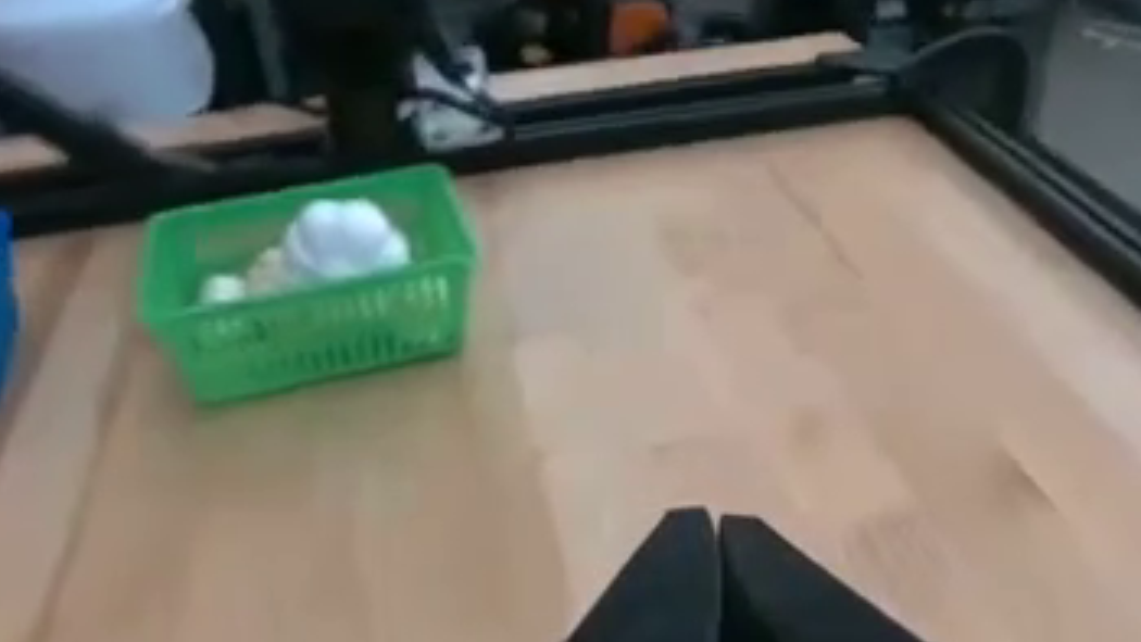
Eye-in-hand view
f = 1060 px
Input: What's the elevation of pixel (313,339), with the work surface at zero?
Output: Its height is 2.7cm.
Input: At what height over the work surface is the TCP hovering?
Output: The drop is 20.4cm.
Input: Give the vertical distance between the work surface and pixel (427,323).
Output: Its height is 2.3cm.
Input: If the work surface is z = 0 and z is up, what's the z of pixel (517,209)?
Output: It's 0.0cm up.
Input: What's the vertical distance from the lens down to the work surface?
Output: The camera is at 28.2cm.
